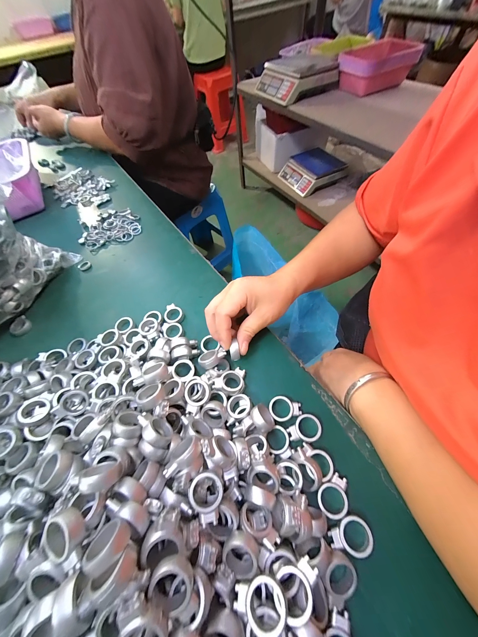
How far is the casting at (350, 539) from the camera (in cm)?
18.7
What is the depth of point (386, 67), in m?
0.867
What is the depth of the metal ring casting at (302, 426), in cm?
23.2
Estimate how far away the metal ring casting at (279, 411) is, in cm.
24.4
